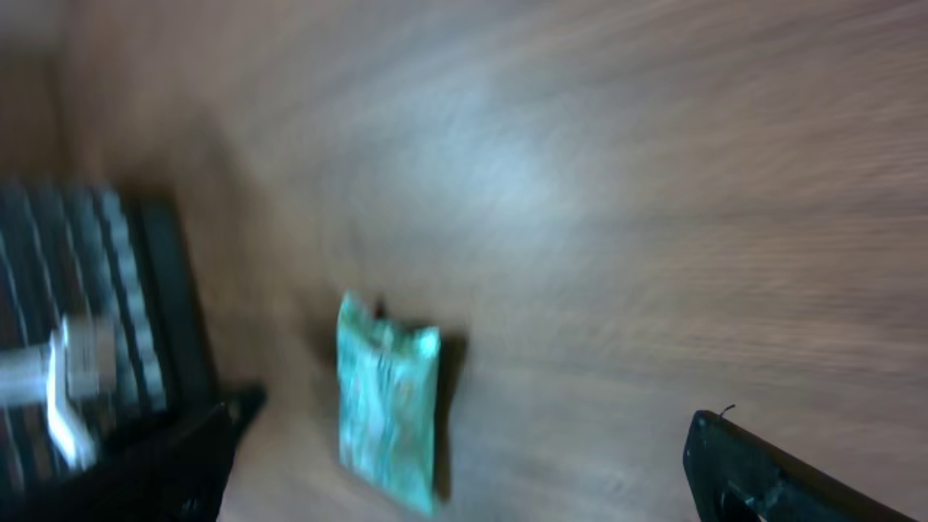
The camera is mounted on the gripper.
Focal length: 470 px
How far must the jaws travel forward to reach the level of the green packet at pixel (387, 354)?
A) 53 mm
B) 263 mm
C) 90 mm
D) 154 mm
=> D
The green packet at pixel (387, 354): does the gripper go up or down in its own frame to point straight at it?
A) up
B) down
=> B
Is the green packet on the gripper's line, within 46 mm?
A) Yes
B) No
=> B
